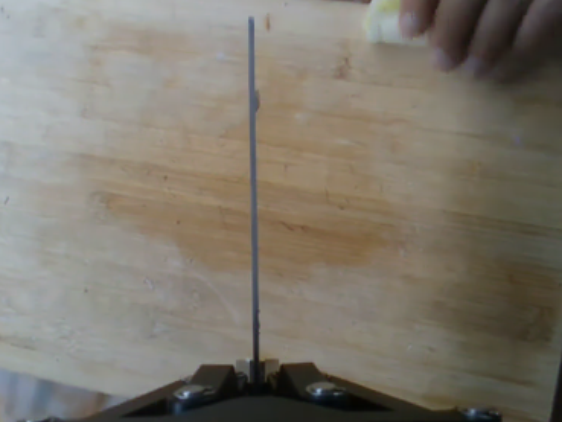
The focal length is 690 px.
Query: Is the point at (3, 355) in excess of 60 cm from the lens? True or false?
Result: false
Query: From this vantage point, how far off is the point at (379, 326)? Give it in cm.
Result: approx. 37.1 cm
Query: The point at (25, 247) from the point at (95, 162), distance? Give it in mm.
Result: approx. 68 mm
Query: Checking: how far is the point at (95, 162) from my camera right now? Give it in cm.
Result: approx. 38.7 cm
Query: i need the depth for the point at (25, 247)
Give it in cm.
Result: approx. 40.2 cm
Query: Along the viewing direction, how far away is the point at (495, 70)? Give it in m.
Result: approx. 0.342 m
